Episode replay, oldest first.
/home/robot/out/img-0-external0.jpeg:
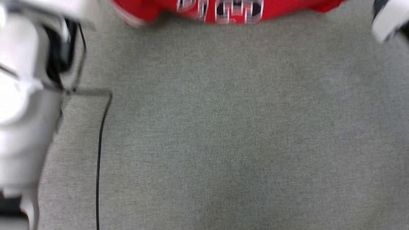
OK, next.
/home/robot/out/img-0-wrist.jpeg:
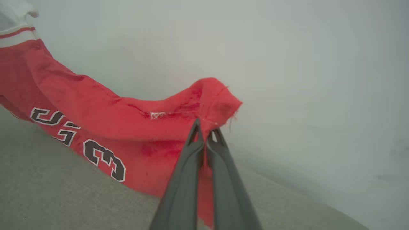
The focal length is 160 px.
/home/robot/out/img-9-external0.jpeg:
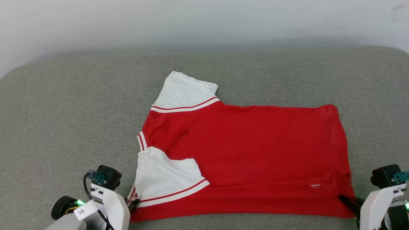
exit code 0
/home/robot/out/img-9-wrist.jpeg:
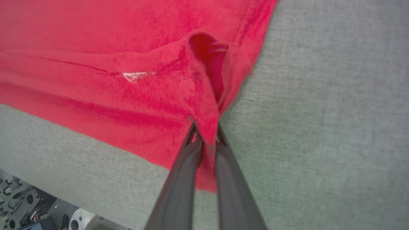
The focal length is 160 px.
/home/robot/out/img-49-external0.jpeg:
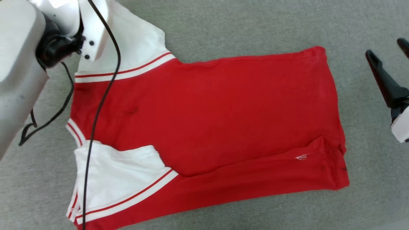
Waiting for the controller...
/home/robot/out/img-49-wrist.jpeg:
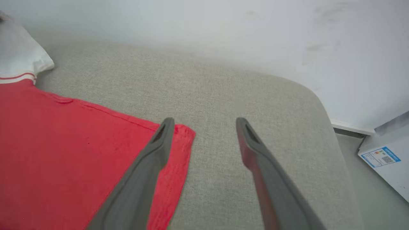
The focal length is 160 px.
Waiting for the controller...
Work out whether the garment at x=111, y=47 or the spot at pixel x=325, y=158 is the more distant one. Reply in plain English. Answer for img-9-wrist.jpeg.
It's the garment at x=111, y=47.

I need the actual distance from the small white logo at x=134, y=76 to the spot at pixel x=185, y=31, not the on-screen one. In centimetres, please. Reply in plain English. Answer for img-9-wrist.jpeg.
4.9 centimetres

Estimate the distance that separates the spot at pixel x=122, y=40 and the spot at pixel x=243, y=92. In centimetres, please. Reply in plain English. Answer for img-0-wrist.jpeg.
That's roughly 33.1 centimetres.

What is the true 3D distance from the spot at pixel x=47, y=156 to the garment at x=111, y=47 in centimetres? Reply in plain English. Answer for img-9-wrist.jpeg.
Approximately 12.3 centimetres.

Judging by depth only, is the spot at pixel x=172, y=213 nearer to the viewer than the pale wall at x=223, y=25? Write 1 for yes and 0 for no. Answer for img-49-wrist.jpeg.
1

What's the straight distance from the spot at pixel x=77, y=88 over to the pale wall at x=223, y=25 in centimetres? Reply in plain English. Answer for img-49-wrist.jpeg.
Straight line: 37.8 centimetres.

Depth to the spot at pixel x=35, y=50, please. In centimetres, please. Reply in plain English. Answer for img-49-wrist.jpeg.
About 26.8 centimetres.

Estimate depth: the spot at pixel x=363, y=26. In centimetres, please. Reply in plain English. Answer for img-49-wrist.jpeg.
Looks like 36.6 centimetres.

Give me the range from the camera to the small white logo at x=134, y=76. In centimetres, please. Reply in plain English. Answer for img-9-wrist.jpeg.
Close to 11.4 centimetres.

